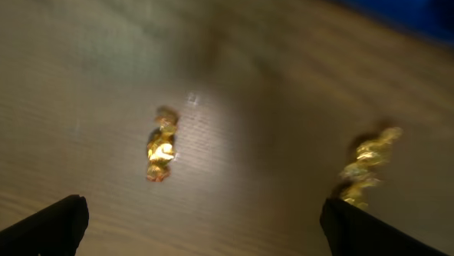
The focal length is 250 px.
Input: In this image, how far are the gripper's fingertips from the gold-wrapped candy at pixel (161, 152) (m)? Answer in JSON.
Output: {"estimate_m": 0.12}
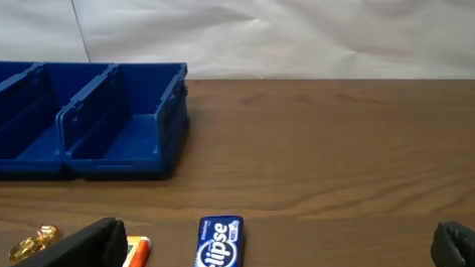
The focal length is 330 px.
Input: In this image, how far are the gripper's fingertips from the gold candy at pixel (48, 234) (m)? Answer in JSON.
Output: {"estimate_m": 0.29}
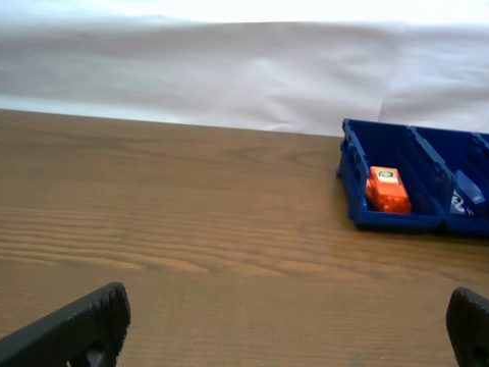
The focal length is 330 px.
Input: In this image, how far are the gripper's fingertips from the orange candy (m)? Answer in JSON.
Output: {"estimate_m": 0.32}
